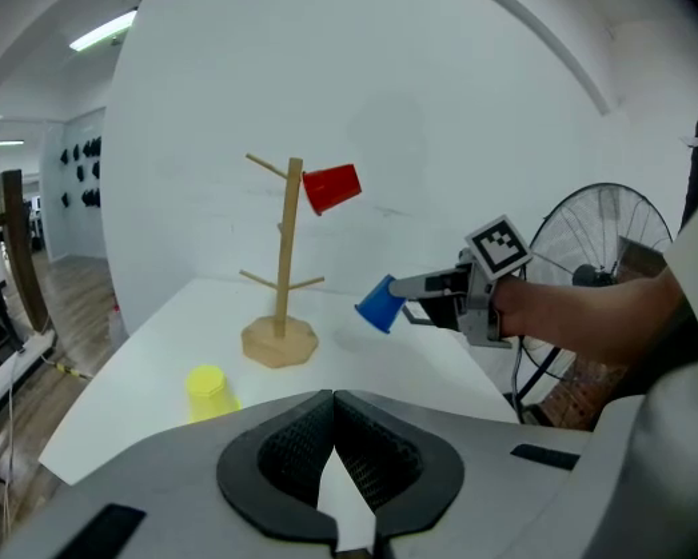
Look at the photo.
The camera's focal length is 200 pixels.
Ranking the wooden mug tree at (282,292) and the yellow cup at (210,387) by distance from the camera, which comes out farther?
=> The wooden mug tree is further away.
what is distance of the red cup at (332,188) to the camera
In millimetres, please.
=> That's 278 millimetres.
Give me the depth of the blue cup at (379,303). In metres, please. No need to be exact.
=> Close to 0.30 metres.
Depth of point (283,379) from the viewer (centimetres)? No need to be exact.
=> Close to 31 centimetres.
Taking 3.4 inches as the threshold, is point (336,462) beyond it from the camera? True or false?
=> True
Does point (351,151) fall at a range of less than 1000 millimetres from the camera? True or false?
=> True
